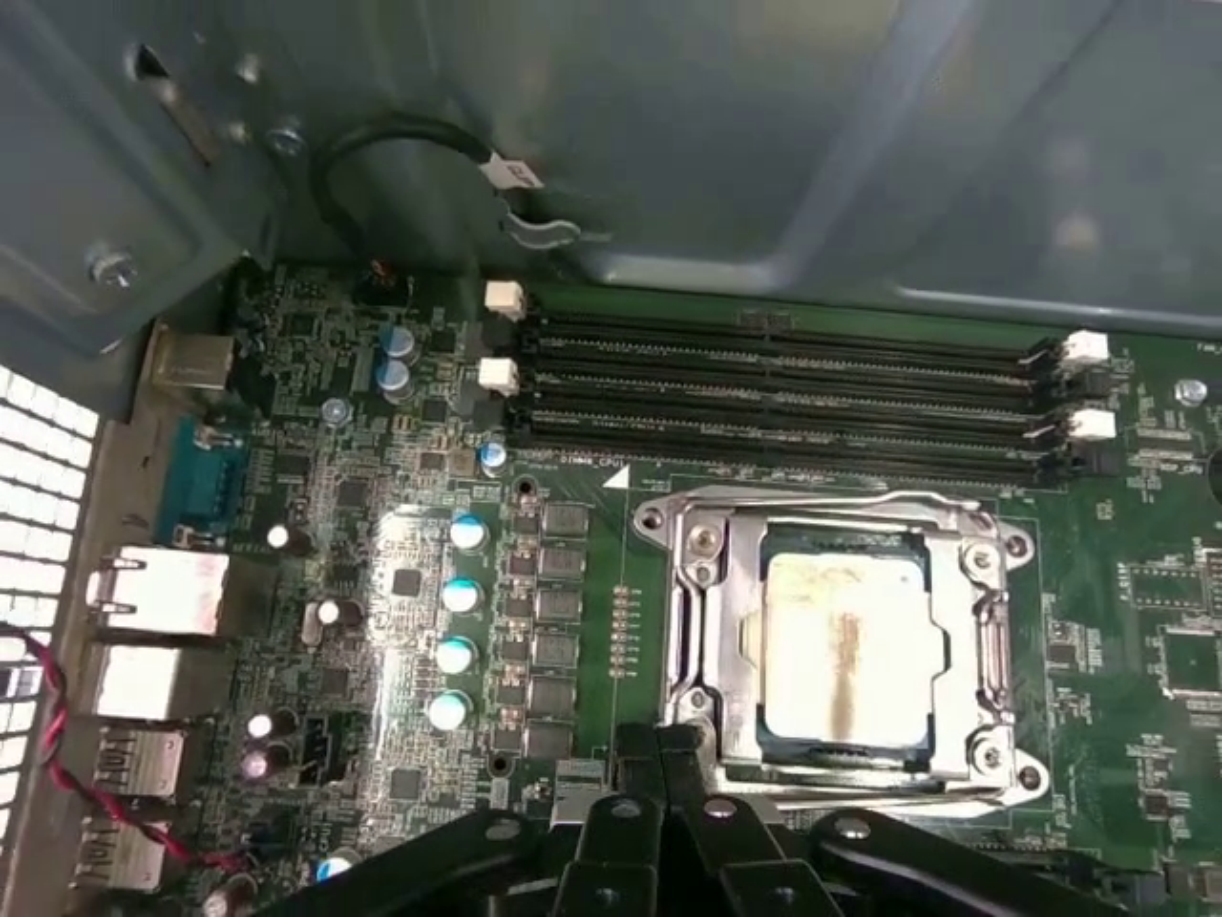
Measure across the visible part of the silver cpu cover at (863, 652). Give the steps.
Real size ≈ 8.3 cm
Edge pixels: (667, 652), (1009, 652)
Apparent size = 1009 - 667 = 342 px
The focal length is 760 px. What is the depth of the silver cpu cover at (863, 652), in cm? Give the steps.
Distance from the camera = focal length × real size / apparent size = 760 × 8.3 / 342 = 18.4 cm
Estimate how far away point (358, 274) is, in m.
0.201
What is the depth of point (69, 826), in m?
0.149
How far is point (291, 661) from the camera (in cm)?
17.8
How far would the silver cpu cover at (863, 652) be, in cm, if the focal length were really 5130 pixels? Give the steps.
Distance from the camera = focal length × real size / apparent size = 5130 × 8.3 / 342 = 124.5 cm
